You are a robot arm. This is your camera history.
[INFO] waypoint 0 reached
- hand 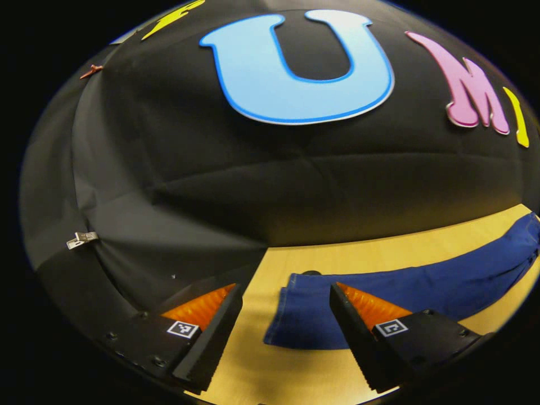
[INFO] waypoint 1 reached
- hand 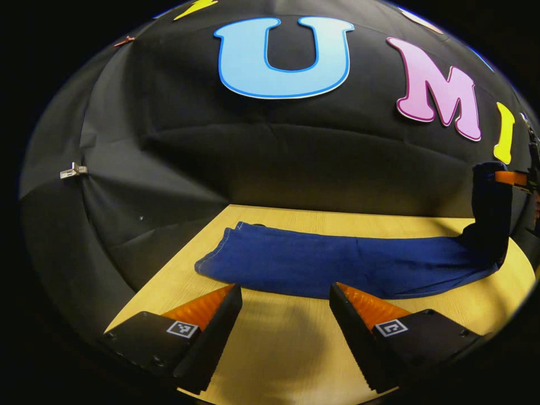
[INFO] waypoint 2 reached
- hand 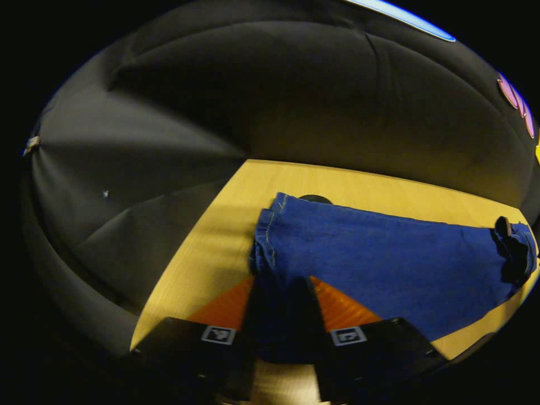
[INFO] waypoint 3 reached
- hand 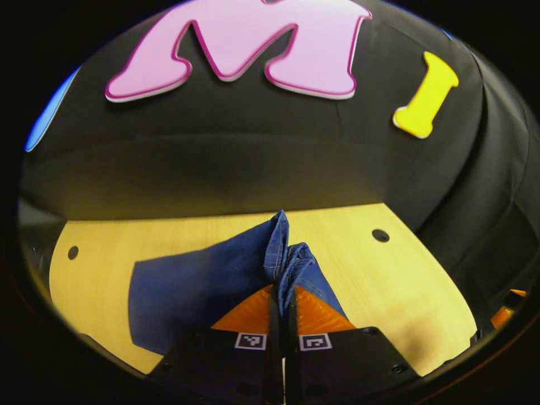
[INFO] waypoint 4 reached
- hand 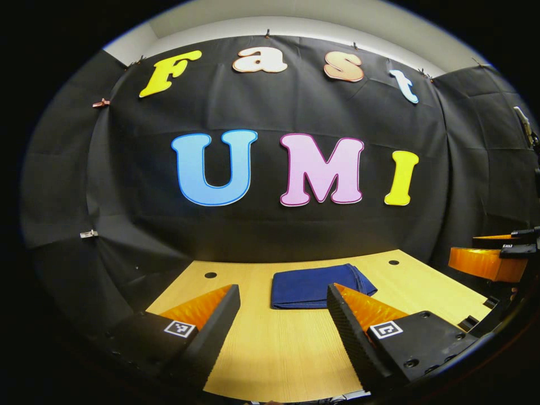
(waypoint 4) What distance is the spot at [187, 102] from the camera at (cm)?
Its depth is about 55.3 cm.
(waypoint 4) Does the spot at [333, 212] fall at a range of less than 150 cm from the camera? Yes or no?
yes
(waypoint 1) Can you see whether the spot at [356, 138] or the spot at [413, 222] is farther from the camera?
The spot at [413, 222].
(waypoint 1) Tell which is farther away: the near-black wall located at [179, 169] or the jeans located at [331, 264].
The near-black wall is the farther one.
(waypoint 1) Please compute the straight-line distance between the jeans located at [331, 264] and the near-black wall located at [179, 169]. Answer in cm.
Somewhere around 52.3 cm.
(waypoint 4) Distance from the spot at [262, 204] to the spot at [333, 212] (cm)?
It comes to 27.3 cm.
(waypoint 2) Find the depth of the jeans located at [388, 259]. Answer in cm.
Its depth is about 16.8 cm.
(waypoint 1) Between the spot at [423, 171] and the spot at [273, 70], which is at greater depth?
The spot at [423, 171] is more distant.
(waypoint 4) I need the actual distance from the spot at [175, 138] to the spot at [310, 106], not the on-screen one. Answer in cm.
Just about 52.5 cm.
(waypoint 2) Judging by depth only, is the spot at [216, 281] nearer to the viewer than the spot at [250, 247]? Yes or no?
yes
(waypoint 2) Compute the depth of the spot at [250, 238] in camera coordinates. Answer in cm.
It's 21.1 cm away.
